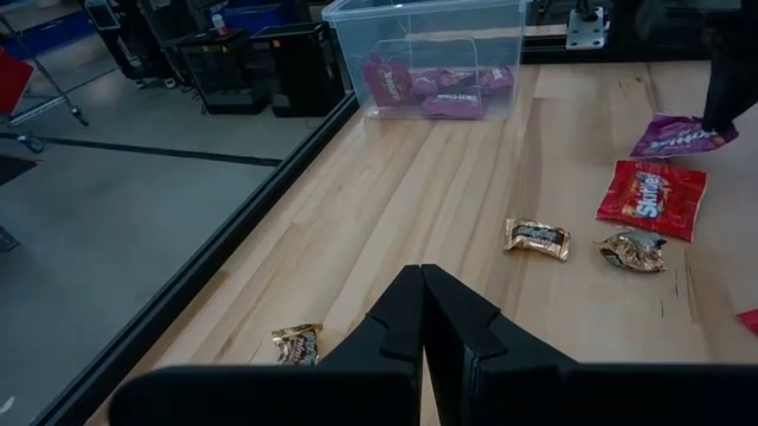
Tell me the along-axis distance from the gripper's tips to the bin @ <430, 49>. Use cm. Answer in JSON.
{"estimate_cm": 40.3}
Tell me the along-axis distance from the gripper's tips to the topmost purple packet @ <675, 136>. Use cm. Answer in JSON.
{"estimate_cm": 27.2}
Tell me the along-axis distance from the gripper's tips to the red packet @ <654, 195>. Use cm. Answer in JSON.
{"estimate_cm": 21.9}
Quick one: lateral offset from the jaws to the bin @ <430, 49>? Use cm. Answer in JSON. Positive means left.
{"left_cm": -4.7}
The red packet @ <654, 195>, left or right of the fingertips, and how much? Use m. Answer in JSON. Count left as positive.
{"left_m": -0.225}
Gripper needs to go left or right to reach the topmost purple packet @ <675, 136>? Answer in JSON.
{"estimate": "right"}
